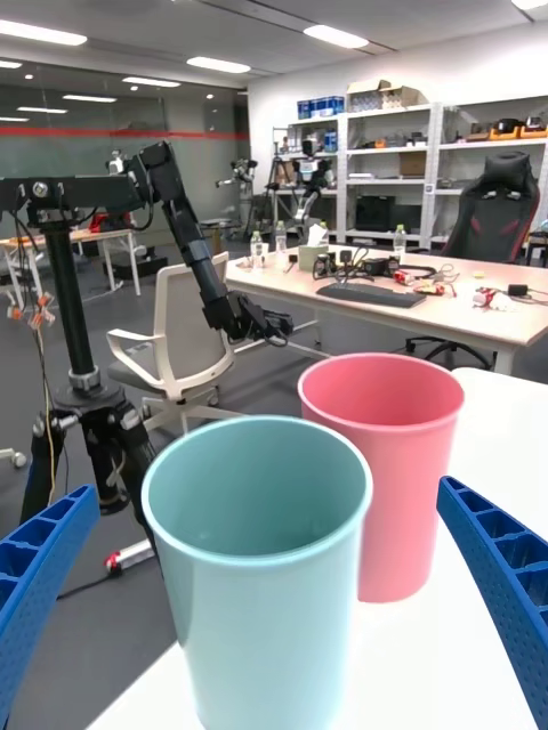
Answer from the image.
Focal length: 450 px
Tell which is farther away: the spot at column 65, row 616 or the spot at column 113, row 134.
Answer:
The spot at column 113, row 134.
The spot at column 113, row 273 — depth? (Unit: meters)
Answer:
Roughly 5.74 meters.
Not the pixel distance, the real one: how far is the blue bin located at column 260, row 560 from the spot at column 461, row 104? (Unit: meters)
Answer:
Roughly 7.18 meters.
